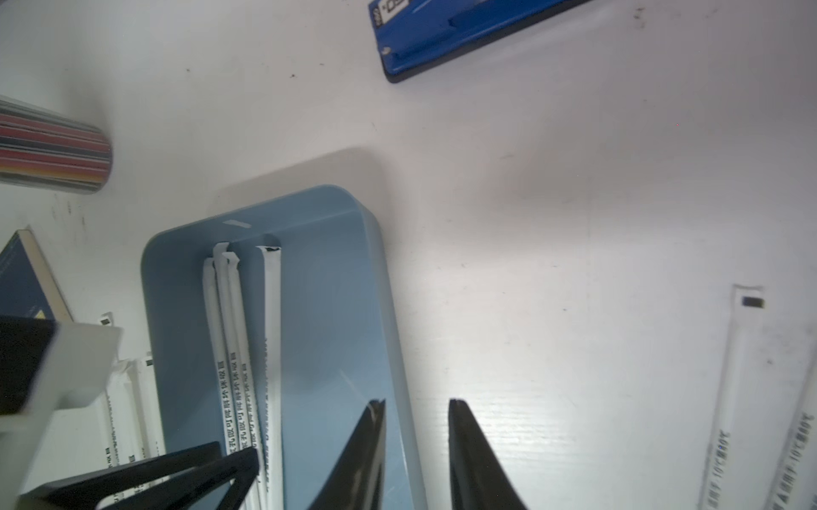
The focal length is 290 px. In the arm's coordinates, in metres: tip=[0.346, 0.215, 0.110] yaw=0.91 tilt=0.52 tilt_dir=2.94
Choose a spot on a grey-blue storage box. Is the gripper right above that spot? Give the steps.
Grey-blue storage box: pixel (341, 358)
Going straight down, the gripper lands at: (446, 334)
Gap right in the picture ~ -0.077 m
Gap up in the picture ~ -0.022 m
Picture right, in the arm's axes = (cos(yaw), sin(yaw)) = (cos(0.91), sin(0.91)) = (0.614, 0.790)
Picture up, in the arm's axes = (-sin(yaw), cos(yaw)) = (-0.790, 0.614)
Move = gap right * picture right + gap up * picture up = -0.077 * (0.614, 0.790) + (-0.022) * (-0.790, 0.614) = (-0.030, -0.074) m
Goal = tip + move = (0.346, 0.215) + (-0.030, -0.074) = (0.316, 0.141) m
Length of the move = sqrt((-0.030)**2 + (-0.074)**2) = 0.080 m
Lined up (within 0.02 m)? 0.080 >= 0.02, so no
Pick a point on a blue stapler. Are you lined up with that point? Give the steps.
Blue stapler: pixel (427, 32)
Going straight down, the gripper lands at: (446, 334)
Gap right in the picture ~ -0.010 m
Gap up in the picture ~ 0.176 m
Picture right, in the arm's axes = (cos(yaw), sin(yaw)) = (cos(0.91), sin(0.91)) = (0.614, 0.790)
Picture up, in the arm's axes = (-sin(yaw), cos(yaw)) = (-0.790, 0.614)
Move = gap right * picture right + gap up * picture up = -0.010 * (0.614, 0.790) + 0.176 * (-0.790, 0.614) = (-0.145, 0.100) m
Goal = tip + move = (0.346, 0.215) + (-0.145, 0.100) = (0.201, 0.315) m
Length of the move = sqrt((-0.145)**2 + 0.100**2) = 0.176 m
Lined up (within 0.02 m)? 0.176 >= 0.02, so no
